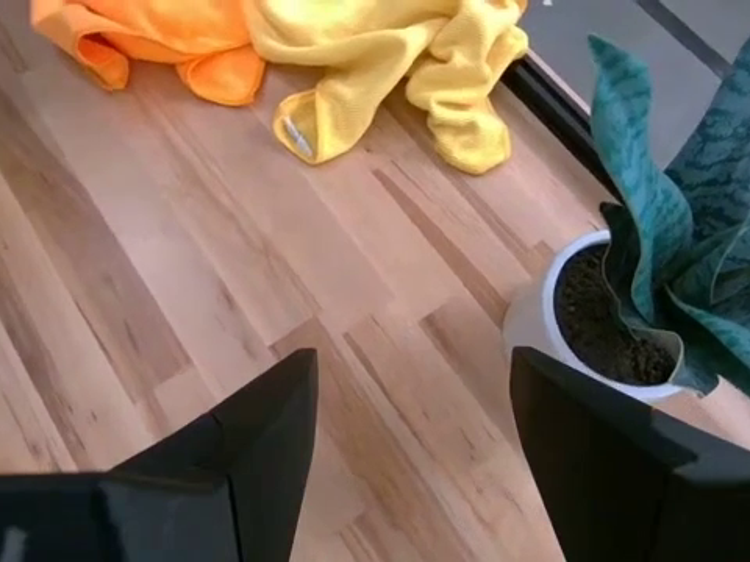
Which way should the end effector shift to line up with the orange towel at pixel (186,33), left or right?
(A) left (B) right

A

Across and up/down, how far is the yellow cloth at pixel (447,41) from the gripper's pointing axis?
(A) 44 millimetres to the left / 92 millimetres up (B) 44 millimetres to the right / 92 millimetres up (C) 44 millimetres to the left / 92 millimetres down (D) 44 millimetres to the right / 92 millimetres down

B

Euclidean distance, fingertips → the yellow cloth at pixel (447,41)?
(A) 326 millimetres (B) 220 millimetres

A

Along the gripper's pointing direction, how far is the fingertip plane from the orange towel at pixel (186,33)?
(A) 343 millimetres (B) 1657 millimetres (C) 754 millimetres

A

